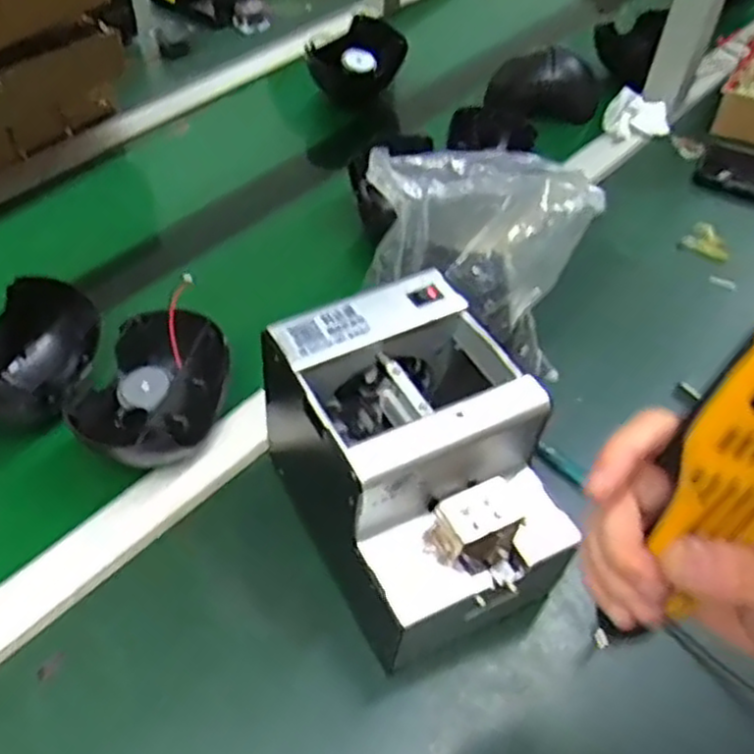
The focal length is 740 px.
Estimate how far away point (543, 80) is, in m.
0.859
